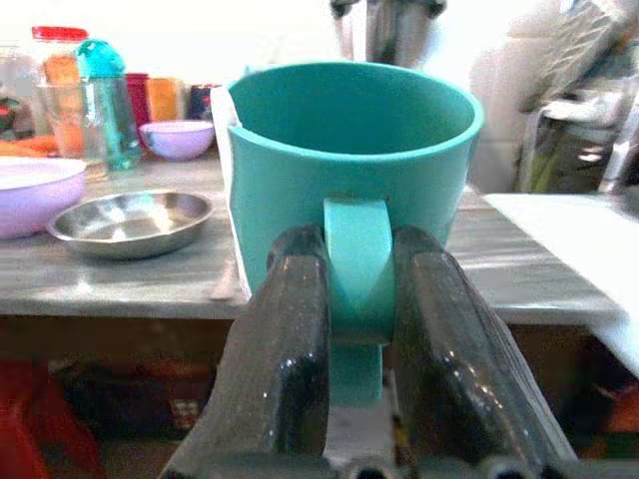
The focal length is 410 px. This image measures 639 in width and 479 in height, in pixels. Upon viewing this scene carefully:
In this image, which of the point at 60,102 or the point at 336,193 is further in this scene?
the point at 60,102

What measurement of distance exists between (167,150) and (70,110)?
19.1cm

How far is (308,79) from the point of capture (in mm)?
140

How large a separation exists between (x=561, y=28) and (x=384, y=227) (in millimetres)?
914

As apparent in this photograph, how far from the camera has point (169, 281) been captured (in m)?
0.35

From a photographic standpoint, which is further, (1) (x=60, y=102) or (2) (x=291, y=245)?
(1) (x=60, y=102)

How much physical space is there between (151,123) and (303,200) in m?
0.90

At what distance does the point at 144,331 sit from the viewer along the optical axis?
348 mm

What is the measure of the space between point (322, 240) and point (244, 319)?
0.03 m

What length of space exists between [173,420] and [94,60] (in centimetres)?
85.5

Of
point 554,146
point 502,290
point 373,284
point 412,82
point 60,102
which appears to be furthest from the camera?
point 554,146

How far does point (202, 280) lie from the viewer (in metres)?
0.35

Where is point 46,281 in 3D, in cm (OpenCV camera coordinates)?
(-23.8, 4.3, 35.3)

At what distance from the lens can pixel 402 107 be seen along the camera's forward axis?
147 millimetres

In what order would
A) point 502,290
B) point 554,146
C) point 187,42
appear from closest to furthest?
point 502,290
point 554,146
point 187,42

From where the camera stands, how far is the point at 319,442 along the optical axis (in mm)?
64

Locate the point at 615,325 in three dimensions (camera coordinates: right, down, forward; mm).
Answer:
(231, 72, 314)

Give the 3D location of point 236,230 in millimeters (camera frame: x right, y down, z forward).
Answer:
(-26, -1, 126)

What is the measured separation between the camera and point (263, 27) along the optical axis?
91.1 cm

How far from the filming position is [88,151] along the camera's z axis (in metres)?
0.64

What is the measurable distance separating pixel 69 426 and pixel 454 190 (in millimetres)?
988

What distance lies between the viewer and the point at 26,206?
41.7cm
